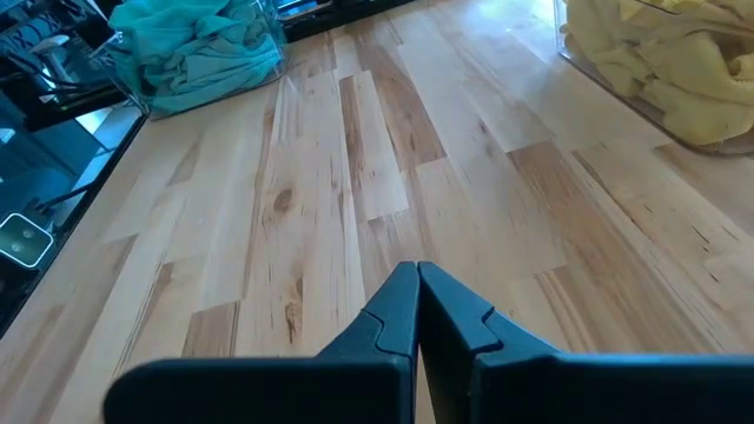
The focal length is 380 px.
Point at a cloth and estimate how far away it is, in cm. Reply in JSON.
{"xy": [197, 52], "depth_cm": 51.6}
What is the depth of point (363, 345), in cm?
6.2
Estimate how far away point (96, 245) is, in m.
0.38
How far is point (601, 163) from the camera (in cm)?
28.0
